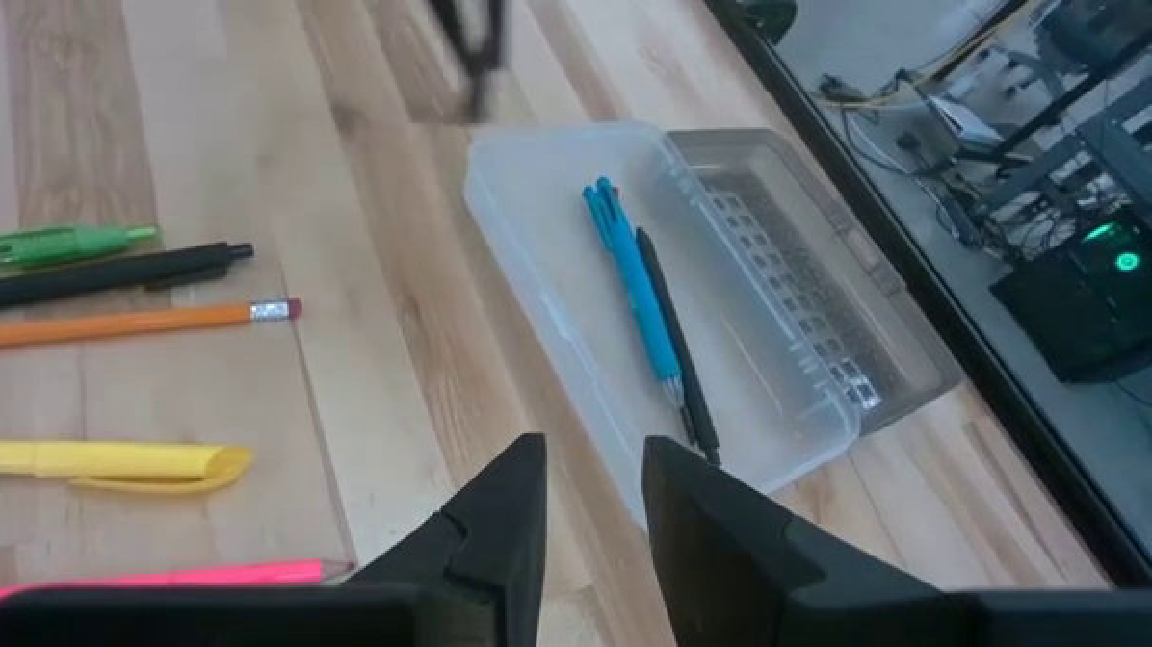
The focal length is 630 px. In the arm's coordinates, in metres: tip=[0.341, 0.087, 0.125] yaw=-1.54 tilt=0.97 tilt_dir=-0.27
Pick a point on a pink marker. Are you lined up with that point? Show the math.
Pink marker: at (328, 569)
Going straight down, the gripper lands at: (404, 597)
Error right in the image ≈ -0.028 m
Error up in the image ≈ 0.007 m
Image right, in the arm's axes = (cos(yaw), sin(yaw)) = (cos(-1.54), sin(-1.54)) = (0.031, -1.000)
Image up, in the arm's axes = (-sin(yaw), cos(yaw)) = (1.000, 0.031)
Move = error right · image right + error up · image up = -0.028 · (0.031, -1.000) + 0.007 · (1.000, 0.031) = (0.006, 0.028) m
New position = tip + move = (0.341, 0.087) + (0.006, 0.028) = (0.347, 0.115) m
Distance to move = √(0.006² + 0.028²) = 0.029 m
Lined up (within 0.02 m)? 0.029 ≥ 0.02, so no
